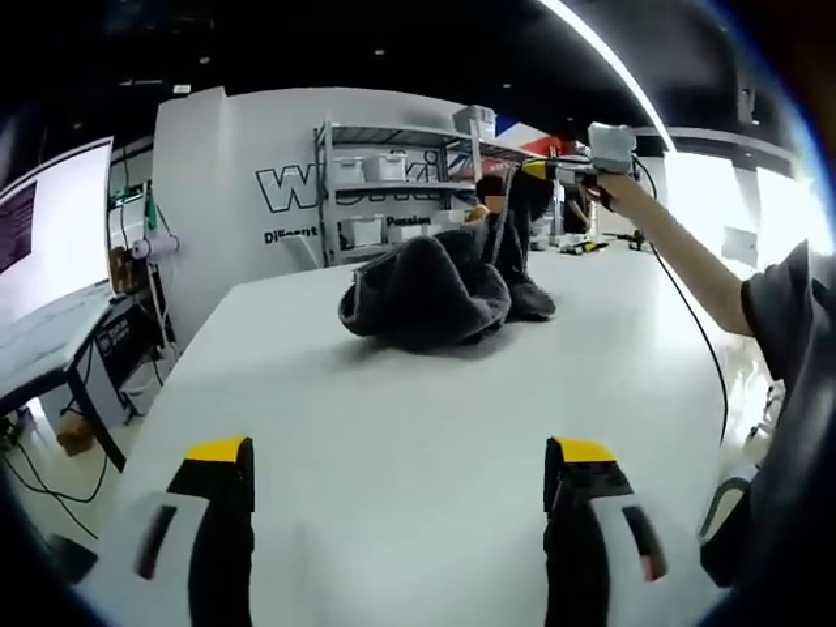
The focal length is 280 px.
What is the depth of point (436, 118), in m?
2.766
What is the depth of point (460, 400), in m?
0.236
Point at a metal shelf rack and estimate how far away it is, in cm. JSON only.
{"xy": [408, 136], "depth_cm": 235.8}
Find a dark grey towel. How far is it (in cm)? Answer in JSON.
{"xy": [431, 294], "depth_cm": 31.6}
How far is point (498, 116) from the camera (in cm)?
325.6
